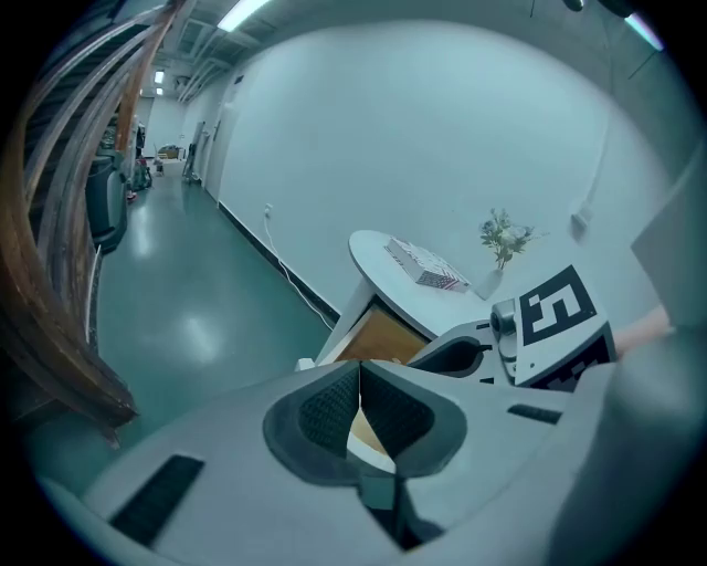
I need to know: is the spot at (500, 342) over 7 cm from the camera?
yep

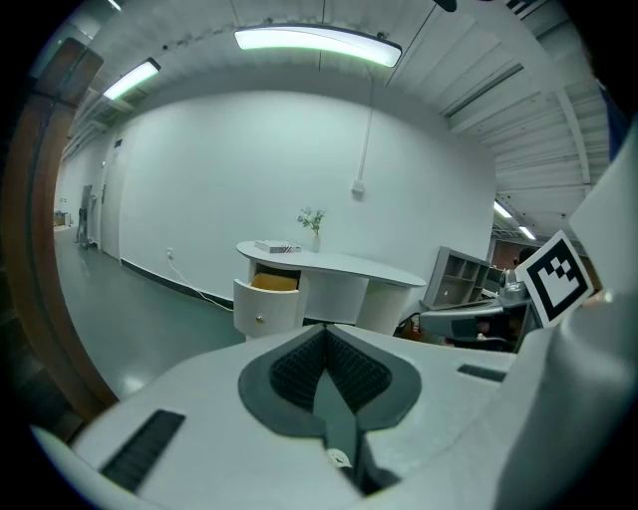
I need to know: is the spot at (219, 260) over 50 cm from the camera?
yep

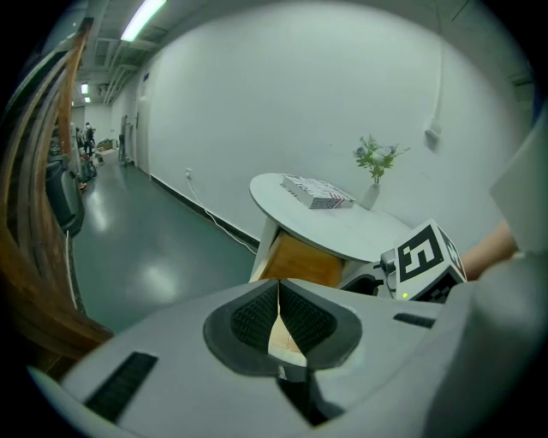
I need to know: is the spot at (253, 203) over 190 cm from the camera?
nope

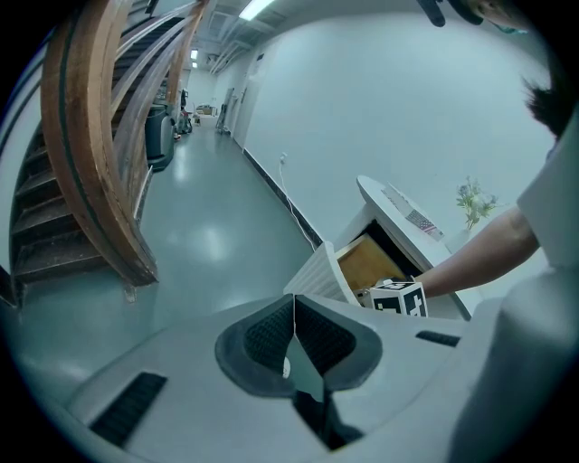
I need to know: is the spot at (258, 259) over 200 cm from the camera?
nope

